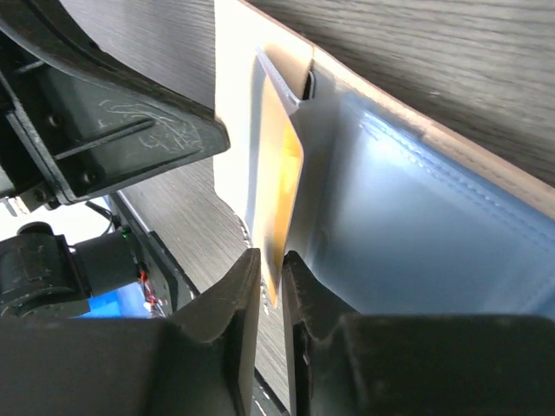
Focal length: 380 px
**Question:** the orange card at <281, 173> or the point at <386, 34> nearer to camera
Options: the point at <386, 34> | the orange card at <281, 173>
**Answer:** the point at <386, 34>

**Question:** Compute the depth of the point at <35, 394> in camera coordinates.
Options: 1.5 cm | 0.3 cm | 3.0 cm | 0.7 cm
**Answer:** 3.0 cm

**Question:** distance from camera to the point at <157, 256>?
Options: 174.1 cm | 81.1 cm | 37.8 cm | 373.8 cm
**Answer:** 37.8 cm

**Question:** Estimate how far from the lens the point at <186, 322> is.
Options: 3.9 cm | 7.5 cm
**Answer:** 7.5 cm

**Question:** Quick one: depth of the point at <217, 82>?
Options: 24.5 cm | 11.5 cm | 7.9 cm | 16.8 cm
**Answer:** 16.8 cm

